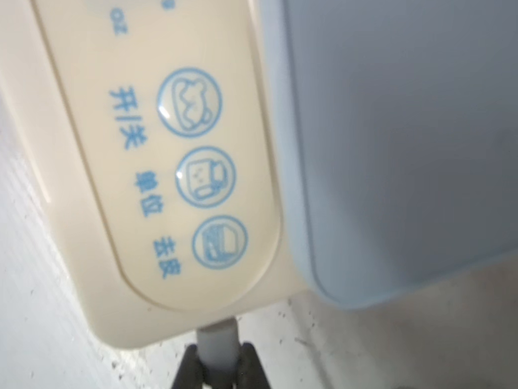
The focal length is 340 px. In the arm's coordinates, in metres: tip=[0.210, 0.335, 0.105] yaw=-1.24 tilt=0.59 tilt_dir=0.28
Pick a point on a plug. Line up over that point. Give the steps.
Plug: pixel (217, 338)
Where the gripper would land: (218, 359)
Error right in the picture ≈ -0.001 m
Error up in the picture ≈ 0.011 m
Picture right, in the arm's axes = (cos(yaw), sin(yaw)) = (cos(-1.24), sin(-1.24)) = (0.325, -0.946)
Picture up, in the arm's axes = (-sin(yaw), cos(yaw)) = (0.946, 0.325)
Move = error right · picture right + error up · picture up = -0.001 · (0.325, -0.946) + 0.011 · (0.946, 0.325) = (0.010, 0.005) m
Goal = tip + move = (0.210, 0.335) + (0.010, 0.005) = (0.220, 0.340) m
Length of the move = √(0.010² + 0.005²) = 0.011 m
Already lined up (within 0.02 m)? 0.011 < 0.02, so yes
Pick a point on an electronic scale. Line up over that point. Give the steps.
Electronic scale: pixel (181, 141)
Where the gripper would land: (218, 359)
Error right in the picture ≈ -0.009 m
Error up in the picture ≈ 0.051 m
Picture right, in the arm's axes = (cos(yaw), sin(yaw)) = (cos(-1.24), sin(-1.24)) = (0.325, -0.946)
Picture up, in the arm's axes = (-sin(yaw), cos(yaw)) = (0.946, 0.325)
Move = error right · picture right + error up · picture up = -0.009 · (0.325, -0.946) + 0.051 · (0.946, 0.325) = (0.045, 0.025) m
Goal = tip + move = (0.210, 0.335) + (0.045, 0.025) = (0.255, 0.360) m
Length of the move = √(0.045² + 0.025²) = 0.051 m
Already lined up (within 0.02 m)? 0.051 ≥ 0.02, so no
